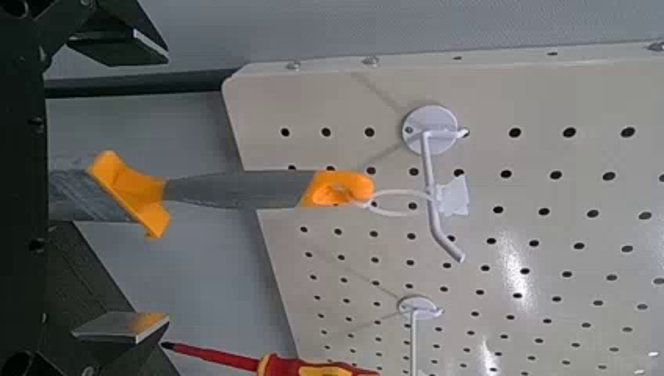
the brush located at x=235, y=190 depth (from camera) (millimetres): 162
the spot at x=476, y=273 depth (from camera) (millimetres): 271
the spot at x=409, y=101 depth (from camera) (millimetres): 203
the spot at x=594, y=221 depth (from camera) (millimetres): 223
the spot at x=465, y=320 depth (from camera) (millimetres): 306
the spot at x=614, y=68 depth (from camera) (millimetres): 172
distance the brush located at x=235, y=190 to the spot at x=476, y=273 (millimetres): 205
